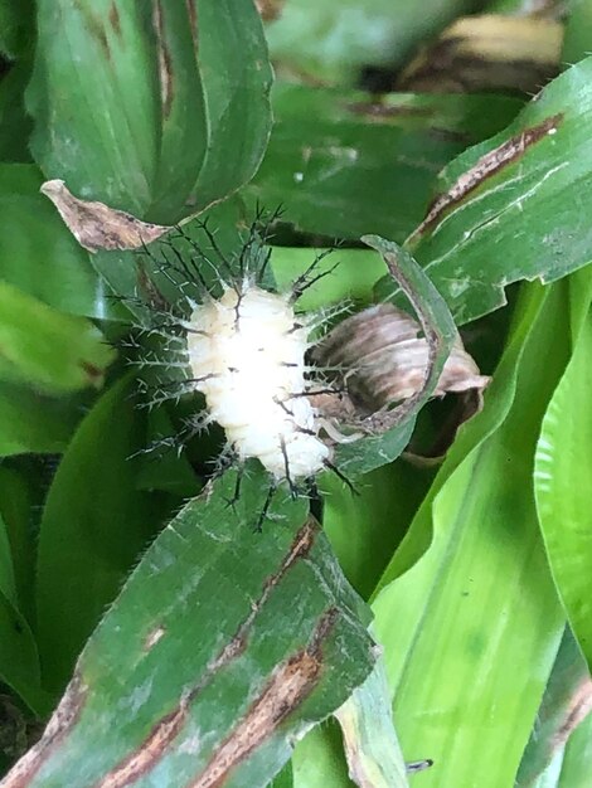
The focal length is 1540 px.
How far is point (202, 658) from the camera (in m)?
0.153
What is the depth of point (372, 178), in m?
0.181
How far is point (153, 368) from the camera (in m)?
0.172
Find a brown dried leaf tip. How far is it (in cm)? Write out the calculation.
Pixel: (391, 359)
Edges: (318, 345), (489, 379)
Size in the image = sqrt((489 - 318)^2 + (379 - 345)^2) = 174 px
Physical size ≈ 1.9 cm
Distance from the camera = focal length * physical size / size in the image = 1540 * 1.9 / 174 = 16.8 cm
